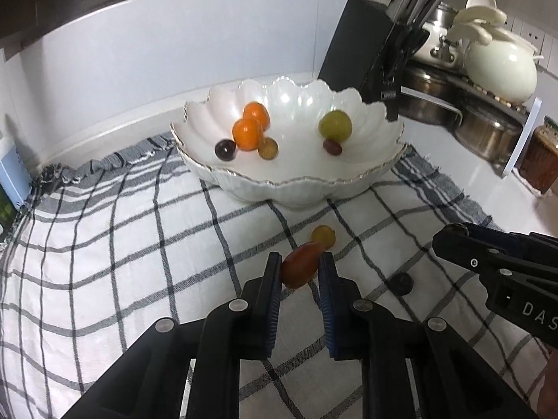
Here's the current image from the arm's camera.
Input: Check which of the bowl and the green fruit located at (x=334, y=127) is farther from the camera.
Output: Between the bowl and the green fruit located at (x=334, y=127), the one lying at greater depth is the green fruit.
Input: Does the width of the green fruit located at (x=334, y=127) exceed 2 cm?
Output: Yep.
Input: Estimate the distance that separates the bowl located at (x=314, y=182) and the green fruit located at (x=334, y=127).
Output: The distance of the bowl located at (x=314, y=182) from the green fruit located at (x=334, y=127) is about 16.6 cm.
